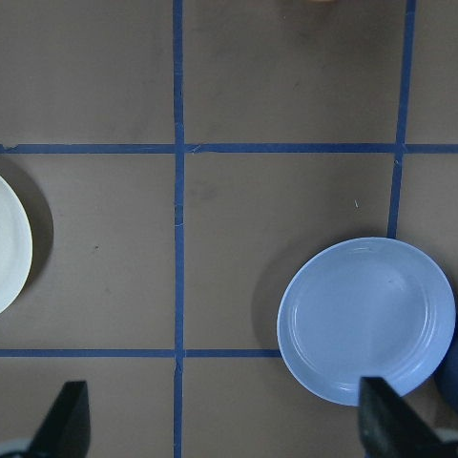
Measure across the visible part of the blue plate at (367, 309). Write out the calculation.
True size ≈ 19.7 cm
Opposite edges: (278, 338), (454, 300)
Size in the image = √((454 - 278)² + (338 - 300)²) = 180 px
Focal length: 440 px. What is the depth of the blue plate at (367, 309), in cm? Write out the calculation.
Distance = focal length × true size / size in the image = 440 × 19.7 / 180 = 48.2 cm
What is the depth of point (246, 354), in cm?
52.9
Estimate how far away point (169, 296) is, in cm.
51.5
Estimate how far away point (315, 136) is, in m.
0.478
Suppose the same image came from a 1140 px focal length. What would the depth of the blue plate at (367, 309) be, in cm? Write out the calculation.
Distance = focal length × true size / size in the image = 1140 × 19.7 / 180 = 124.8 cm
